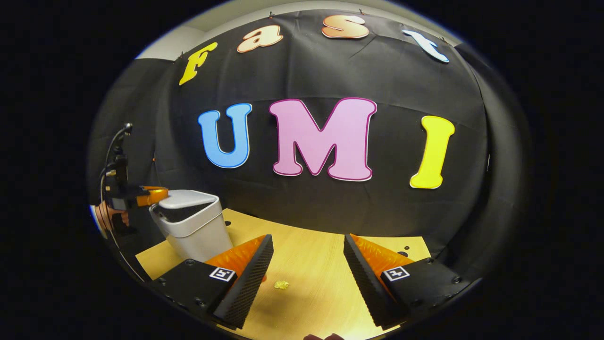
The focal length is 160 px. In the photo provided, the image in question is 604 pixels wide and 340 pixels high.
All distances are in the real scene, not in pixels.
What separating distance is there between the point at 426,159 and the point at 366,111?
10.66 inches

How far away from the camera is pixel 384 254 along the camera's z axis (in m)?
0.090

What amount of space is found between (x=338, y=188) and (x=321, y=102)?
334mm

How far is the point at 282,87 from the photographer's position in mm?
444

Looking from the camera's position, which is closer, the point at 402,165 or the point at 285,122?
the point at 402,165

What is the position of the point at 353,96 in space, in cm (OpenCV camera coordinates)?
(15.1, -27.3, 38.8)

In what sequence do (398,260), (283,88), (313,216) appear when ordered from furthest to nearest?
(313,216)
(283,88)
(398,260)

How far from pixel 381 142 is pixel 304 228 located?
538mm

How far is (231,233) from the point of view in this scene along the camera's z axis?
64.6 cm

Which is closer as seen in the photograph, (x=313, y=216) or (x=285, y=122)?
(x=285, y=122)

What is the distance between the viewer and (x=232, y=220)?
2.488ft

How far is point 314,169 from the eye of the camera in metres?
0.518

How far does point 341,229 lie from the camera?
0.603 meters

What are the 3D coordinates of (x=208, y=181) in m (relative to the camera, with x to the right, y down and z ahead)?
(-0.556, 0.045, 0.749)

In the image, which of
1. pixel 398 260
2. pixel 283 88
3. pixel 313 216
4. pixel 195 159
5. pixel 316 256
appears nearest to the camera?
pixel 398 260

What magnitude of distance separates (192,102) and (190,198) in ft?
2.105

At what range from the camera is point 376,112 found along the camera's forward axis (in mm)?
384

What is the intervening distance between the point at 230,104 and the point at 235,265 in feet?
2.179

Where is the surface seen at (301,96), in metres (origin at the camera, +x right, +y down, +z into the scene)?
(-0.010, -0.291, 0.438)

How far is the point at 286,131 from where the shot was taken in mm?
497

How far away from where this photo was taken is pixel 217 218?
39.0 centimetres

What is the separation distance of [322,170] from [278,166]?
0.169 metres
